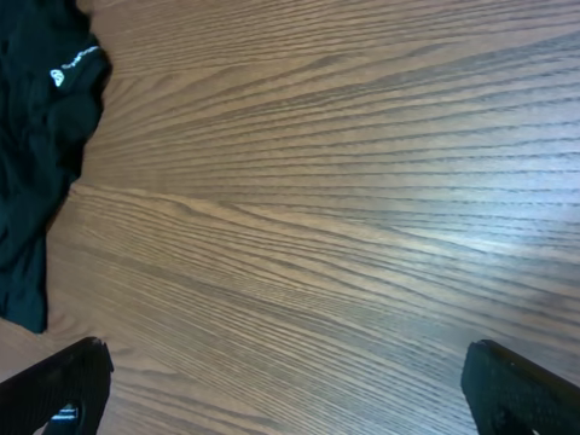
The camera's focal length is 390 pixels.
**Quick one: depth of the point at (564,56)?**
Approx. 8.4in.

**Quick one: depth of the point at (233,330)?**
Approx. 13.0in.

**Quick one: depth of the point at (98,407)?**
Approx. 3.6in.

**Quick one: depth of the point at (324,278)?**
Approx. 11.3in.

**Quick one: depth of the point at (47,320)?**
Approx. 19.7in.

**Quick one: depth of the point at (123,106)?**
Approx. 16.9in.

